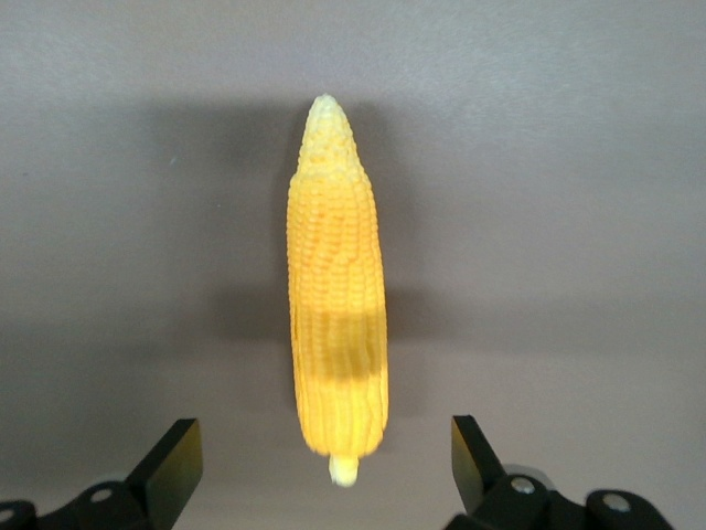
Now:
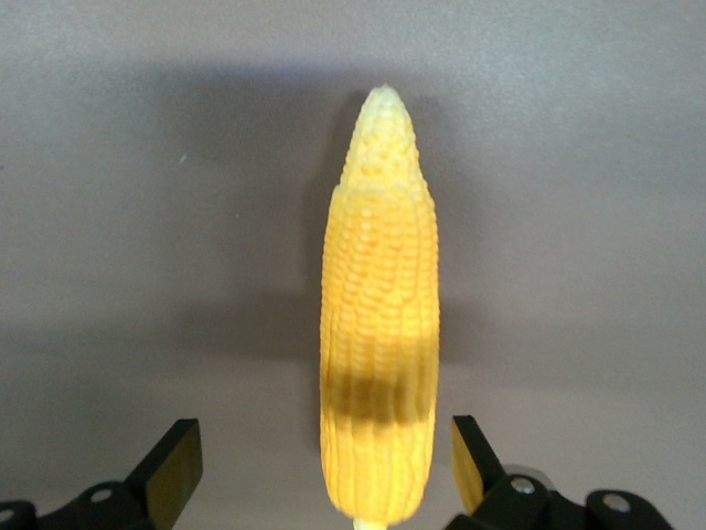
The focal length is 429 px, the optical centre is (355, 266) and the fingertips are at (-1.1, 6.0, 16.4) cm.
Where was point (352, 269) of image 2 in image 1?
[307, 238]
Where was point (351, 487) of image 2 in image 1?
[320, 425]
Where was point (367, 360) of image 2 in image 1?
[324, 311]
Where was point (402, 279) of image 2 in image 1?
[346, 243]
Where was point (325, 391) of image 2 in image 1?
[295, 343]
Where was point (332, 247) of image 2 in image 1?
[292, 222]
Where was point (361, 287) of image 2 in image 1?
[314, 251]
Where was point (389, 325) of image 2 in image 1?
[339, 280]
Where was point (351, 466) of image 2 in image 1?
[319, 406]
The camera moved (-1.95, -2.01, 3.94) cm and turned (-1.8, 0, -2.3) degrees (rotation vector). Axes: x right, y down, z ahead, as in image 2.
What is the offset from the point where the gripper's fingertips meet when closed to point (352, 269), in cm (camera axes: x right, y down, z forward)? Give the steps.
Same point in image 1: (307, 238)
Lens distortion: small
With the camera's turn undone = (307, 238) rotated by (1.8, 0, 2.3) degrees = (308, 223)
Parallax in y = 223 - 269 = -46 px
Pixels from centre = 223 - 266 = -43 px
Depth = (focal length × move down - pixels from centre × move ahead) / parallax = (429 × (-2.01) - (-43) × 3.94) / (-46) = (-862.29 - (-169.42)) / (-46) = -692.87 / (-46) = 15.1 cm
Right of the camera = (x - centre x) × depth / focal length = (352 - 355) × 15.1 / 429 = -0.1 cm
Down from the camera = (y - centre y) × depth / focal length = (269 - 266) × 15.1 / 429 = 0.1 cm
From the fingertips = (right, down, depth) - fingertips = (-0.1, 0.1, 15.1) - (-1.1, 6.0, 16.4) = (1.0, -5.9, -1.3) cm
Between the fingers? no
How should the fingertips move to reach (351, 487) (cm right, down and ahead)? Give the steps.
Same point in image 1: (320, 425)
Lens distortion: small
With the camera's turn undone = (320, 425) rotated by (1.8, 0, 2.3) degrees = (314, 408)
Parallax in y = 408 - 487 = -79 px
Pixels from centre = 408 - 266 = 142 px
Depth = (focal length × move down - pixels from centre × move ahead) / parallax = (429 × (-2.01) - 142 × 3.94) / (-79) = (-862.29 - 559.48) / (-79) = -1421.77 / (-79) = 18.0 cm
Right of the camera = (x - centre x) × depth / focal length = (351 - 355) × 18.0 / 429 = -0.2 cm
Down from the camera = (y - centre y) × depth / focal length = (487 - 266) × 18.0 / 429 = 9.3 cm
From the fingertips = (right, down, depth) - fingertips = (-0.2, 9.3, 18.0) - (-1.1, 6.0, 16.4) = (0.9, 3.3, 1.6) cm
Between the fingers? no
